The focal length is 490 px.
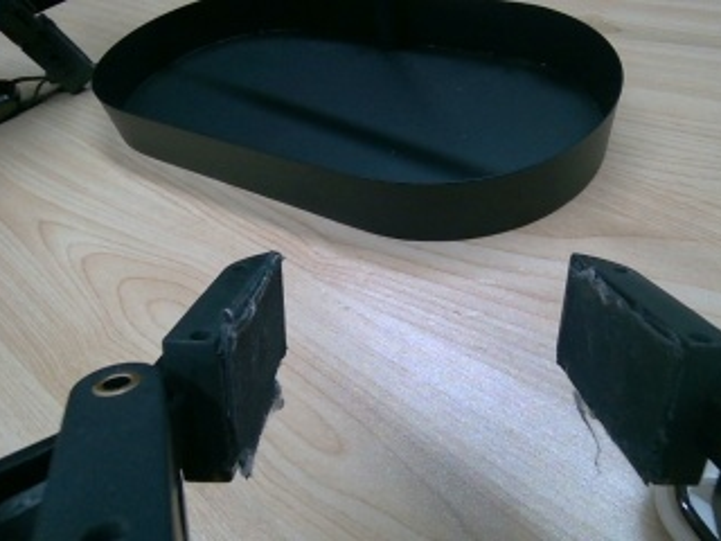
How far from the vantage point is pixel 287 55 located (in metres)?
0.32

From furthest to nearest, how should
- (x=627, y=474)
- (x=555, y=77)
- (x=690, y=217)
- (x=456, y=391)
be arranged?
(x=555, y=77)
(x=690, y=217)
(x=456, y=391)
(x=627, y=474)

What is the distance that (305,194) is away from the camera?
0.689 feet

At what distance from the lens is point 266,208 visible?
225mm

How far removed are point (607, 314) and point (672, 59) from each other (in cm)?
24.3

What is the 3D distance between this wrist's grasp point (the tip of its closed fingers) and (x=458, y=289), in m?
0.07

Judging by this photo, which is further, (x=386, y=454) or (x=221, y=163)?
(x=221, y=163)

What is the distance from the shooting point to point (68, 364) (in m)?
0.18

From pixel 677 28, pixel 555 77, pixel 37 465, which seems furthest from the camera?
pixel 677 28

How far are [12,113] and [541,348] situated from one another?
359mm

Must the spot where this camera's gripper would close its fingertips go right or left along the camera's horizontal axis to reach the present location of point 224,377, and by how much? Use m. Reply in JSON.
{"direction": "left", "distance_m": 0.033}

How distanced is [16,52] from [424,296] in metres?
0.42

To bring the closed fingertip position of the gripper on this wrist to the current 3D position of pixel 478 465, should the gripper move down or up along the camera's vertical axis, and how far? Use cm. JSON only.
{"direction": "down", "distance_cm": 4.6}

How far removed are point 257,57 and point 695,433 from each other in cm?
32.7

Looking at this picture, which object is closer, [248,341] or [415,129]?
[248,341]

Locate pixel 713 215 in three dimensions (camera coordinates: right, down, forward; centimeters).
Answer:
(13.5, -2.1, 18.0)

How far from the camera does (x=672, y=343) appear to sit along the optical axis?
6.9 centimetres

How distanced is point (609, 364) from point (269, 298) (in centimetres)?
6.3

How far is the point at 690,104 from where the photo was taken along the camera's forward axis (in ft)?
0.74

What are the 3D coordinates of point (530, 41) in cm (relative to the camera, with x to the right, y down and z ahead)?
(9.2, -12.3, 25.9)

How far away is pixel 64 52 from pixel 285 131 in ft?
0.56

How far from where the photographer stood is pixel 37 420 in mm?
170

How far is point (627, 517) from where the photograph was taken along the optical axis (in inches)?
4.76

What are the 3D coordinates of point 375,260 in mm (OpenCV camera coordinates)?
(6, -4, 193)

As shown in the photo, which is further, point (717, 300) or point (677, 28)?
point (677, 28)

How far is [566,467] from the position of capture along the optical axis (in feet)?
0.43

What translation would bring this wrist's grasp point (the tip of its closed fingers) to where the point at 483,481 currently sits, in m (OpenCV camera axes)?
(0.020, 0.049, 0.021)
